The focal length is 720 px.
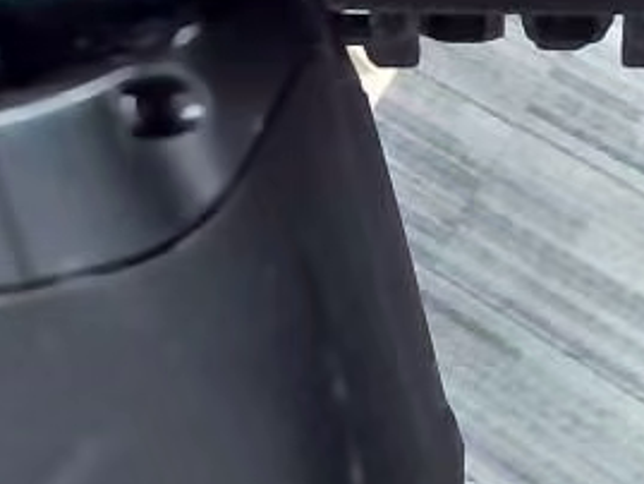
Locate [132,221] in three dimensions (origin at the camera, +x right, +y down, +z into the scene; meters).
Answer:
(-0.013, -0.002, 0.055)

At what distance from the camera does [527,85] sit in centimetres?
60.4

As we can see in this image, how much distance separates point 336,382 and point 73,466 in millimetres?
21

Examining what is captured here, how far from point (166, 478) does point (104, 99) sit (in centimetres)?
3.0

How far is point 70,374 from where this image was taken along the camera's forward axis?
0.060 metres

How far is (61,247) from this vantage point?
5.6 cm

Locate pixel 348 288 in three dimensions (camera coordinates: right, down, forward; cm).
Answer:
(0.3, 0.4, 6.7)

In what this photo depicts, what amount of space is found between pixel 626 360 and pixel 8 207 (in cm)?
57.2

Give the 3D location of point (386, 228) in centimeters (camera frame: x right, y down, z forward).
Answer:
(0.7, -0.1, 7.5)

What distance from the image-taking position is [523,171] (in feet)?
1.962

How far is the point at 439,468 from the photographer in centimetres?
7.8

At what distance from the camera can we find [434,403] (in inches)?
3.15

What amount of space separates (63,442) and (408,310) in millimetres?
33

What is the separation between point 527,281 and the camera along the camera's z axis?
0.587m

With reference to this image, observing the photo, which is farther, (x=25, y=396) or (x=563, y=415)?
(x=563, y=415)

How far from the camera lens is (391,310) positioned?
73 mm

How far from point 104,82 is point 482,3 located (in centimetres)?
4.4

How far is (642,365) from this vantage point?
549 mm

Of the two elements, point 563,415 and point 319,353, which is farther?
point 563,415

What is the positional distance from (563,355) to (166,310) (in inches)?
22.10
